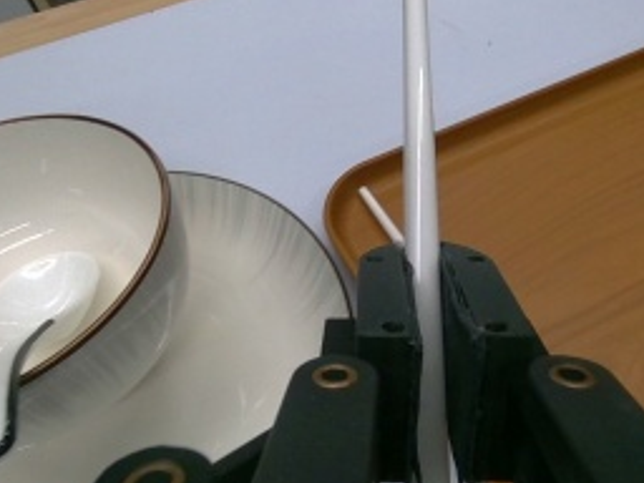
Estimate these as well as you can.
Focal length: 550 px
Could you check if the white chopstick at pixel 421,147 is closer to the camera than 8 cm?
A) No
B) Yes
A) No

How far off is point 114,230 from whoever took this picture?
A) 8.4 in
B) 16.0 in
A) 8.4 in

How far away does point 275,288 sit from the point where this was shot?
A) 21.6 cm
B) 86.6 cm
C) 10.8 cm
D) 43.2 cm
A) 21.6 cm

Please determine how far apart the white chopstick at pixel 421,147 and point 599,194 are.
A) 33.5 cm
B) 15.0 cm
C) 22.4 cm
B) 15.0 cm

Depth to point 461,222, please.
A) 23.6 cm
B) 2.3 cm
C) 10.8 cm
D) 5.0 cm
A) 23.6 cm

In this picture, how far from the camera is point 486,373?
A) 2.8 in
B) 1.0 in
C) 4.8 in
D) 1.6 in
A) 2.8 in

